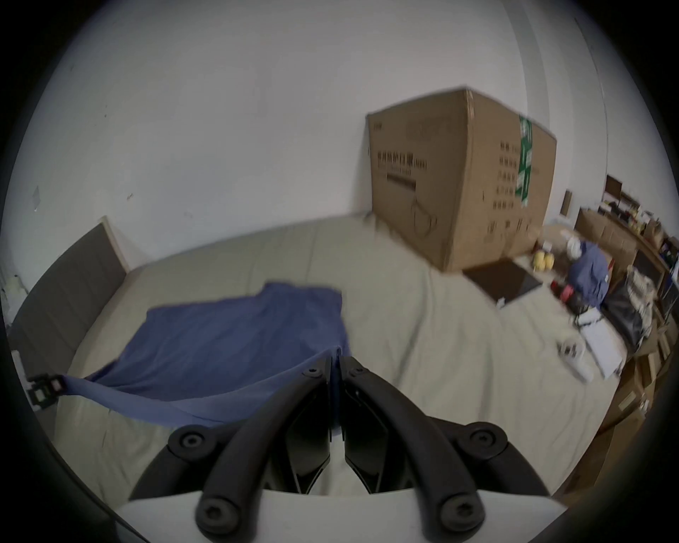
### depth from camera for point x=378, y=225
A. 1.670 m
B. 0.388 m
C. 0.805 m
C.

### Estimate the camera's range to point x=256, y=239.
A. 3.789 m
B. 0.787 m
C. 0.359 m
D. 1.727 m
B.

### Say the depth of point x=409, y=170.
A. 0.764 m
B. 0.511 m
B.

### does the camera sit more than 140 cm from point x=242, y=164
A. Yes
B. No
B.

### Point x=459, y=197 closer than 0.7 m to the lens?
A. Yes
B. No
A.

